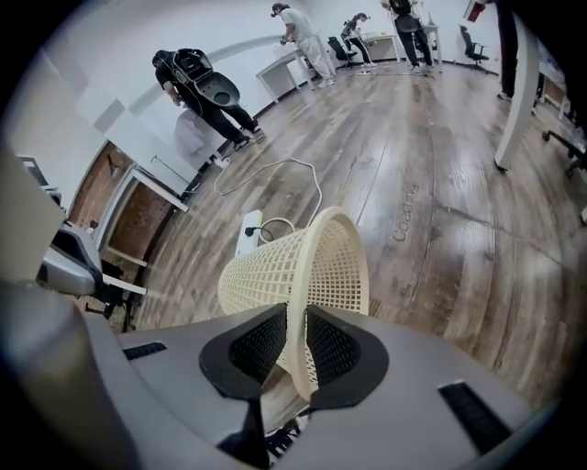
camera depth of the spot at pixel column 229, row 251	59.7 centimetres
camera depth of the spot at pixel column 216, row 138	167.6 centimetres
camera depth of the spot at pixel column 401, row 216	32.0 centimetres
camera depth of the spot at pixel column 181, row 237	101.6 centimetres
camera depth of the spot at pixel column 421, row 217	29.0 centimetres
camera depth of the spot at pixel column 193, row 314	53.3 centimetres
